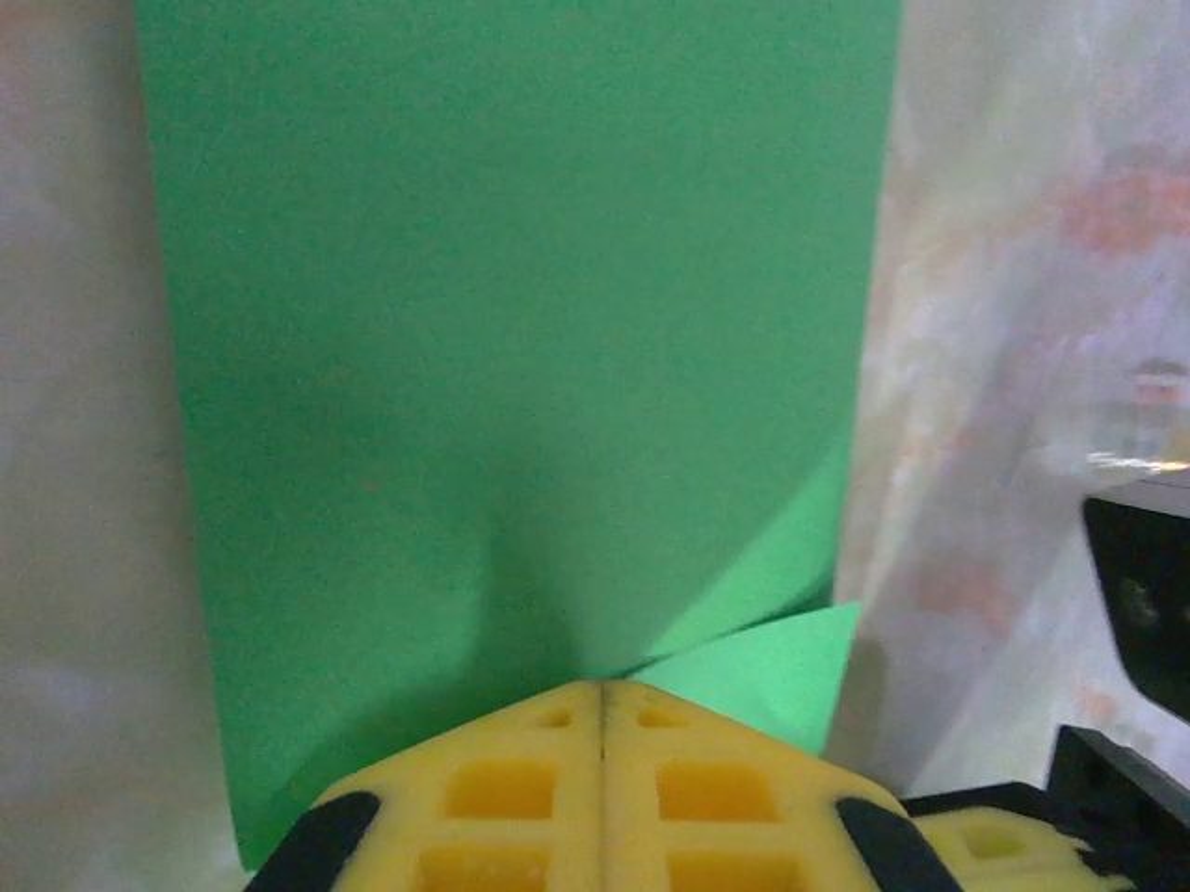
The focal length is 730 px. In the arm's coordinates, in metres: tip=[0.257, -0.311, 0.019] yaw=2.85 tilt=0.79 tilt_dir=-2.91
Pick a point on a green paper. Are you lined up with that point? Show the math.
Green paper: pixel (517, 264)
Going straight down, the gripper lands at: (588, 665)
Offset right in the picture ≈ -0.012 m
Offset up in the picture ≈ 0.051 m
Picture right, in the arm's axes = (cos(yaw), sin(yaw)) = (cos(2.85), sin(2.85)) = (-0.958, 0.287)
Picture up, in the arm's axes = (-sin(yaw), cos(yaw)) = (-0.287, -0.958)
Move = offset right × picture right + offset up × picture up = -0.012 × (-0.958, 0.287) + 0.051 × (-0.287, -0.958) = (-0.003, -0.052) m
New position = tip + move = (0.257, -0.311) + (-0.003, -0.052) = (0.254, -0.363) m
Distance to move = √((-0.003)² + (-0.052)²) = 0.052 m
Lined up (within 0.02 m)? 0.052 ≥ 0.02, so no
